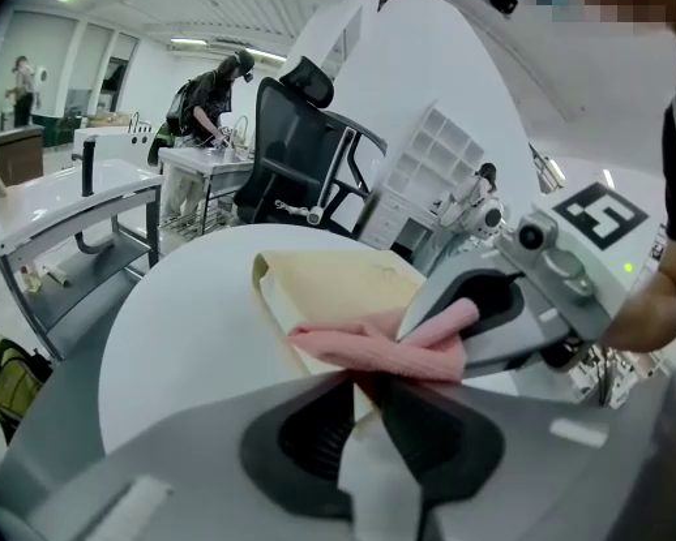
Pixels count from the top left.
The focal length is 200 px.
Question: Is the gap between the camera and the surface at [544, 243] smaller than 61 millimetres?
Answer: no

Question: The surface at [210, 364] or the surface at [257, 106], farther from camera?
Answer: the surface at [257, 106]

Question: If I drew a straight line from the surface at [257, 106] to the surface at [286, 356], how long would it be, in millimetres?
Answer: approx. 997 millimetres

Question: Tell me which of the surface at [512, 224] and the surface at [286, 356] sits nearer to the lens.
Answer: the surface at [286, 356]

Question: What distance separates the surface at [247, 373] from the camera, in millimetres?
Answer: approx. 134 millimetres

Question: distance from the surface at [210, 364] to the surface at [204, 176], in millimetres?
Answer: approx. 1336 millimetres

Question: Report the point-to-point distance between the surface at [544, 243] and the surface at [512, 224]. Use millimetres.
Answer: approx. 3930 millimetres

